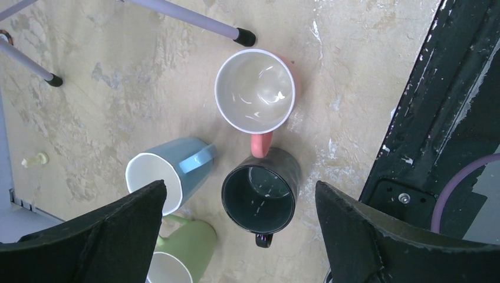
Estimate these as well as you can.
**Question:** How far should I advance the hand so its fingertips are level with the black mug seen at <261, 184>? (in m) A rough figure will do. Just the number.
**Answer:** 0.13

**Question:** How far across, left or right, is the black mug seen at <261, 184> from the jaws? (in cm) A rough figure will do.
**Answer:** right by 2

